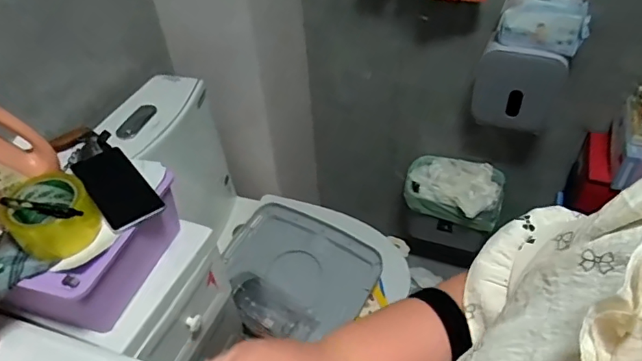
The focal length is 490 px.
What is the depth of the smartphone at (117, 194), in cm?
71.0
